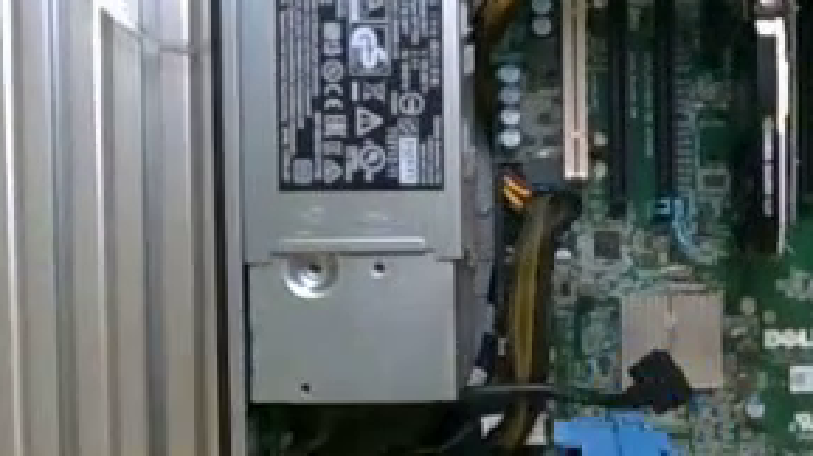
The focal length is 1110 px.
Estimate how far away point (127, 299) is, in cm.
50.7
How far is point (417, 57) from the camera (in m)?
0.336
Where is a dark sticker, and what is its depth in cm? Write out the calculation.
Pixel: (358, 57)
Opposite edges: (277, 84), (443, 84)
Apparent size = 443 - 277 = 166 px
Physical size ≈ 5.0 cm
Distance from the camera = focal length * physical size / apparent size = 1110 * 5.0 / 166 = 33.4 cm
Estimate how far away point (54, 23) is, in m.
0.504
